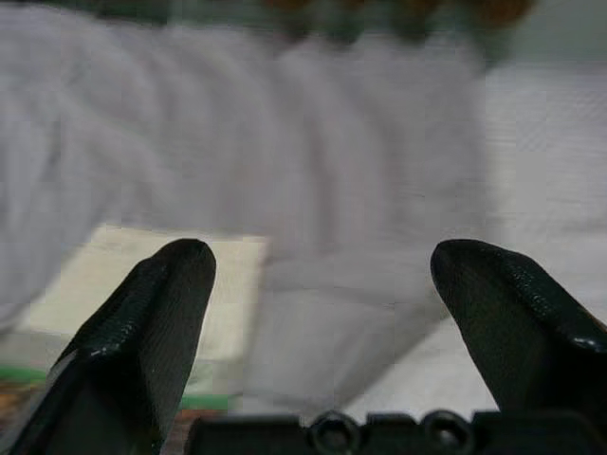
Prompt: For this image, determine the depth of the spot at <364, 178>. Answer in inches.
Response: Around 20.9 in

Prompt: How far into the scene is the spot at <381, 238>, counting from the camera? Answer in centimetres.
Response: Around 44.5 cm

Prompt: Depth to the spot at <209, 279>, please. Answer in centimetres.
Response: Around 10.2 cm

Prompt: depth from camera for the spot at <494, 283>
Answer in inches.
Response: Around 3.0 in

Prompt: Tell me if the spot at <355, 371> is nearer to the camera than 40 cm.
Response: Yes

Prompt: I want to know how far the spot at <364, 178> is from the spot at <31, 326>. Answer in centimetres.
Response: Around 40.9 cm

